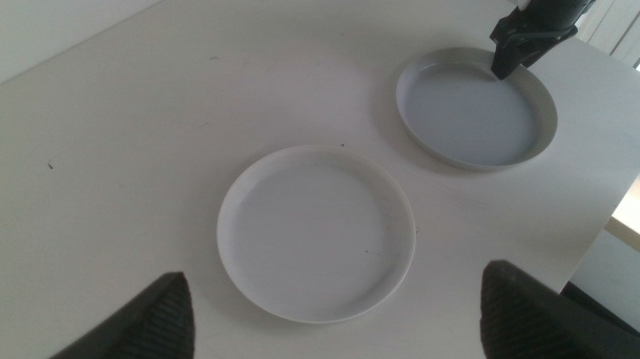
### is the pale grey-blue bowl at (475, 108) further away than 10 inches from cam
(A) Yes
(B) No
(A) Yes

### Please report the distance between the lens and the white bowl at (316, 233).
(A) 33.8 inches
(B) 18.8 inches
(B) 18.8 inches

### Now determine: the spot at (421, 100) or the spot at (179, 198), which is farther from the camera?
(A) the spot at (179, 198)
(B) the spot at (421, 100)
(B) the spot at (421, 100)

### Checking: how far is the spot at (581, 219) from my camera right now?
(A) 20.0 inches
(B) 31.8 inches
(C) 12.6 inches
(A) 20.0 inches

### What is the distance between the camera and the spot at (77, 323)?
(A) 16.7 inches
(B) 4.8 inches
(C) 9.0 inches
(A) 16.7 inches

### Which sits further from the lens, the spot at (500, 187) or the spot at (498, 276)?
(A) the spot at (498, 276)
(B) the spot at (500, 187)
(B) the spot at (500, 187)

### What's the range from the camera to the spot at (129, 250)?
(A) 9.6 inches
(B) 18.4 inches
(B) 18.4 inches

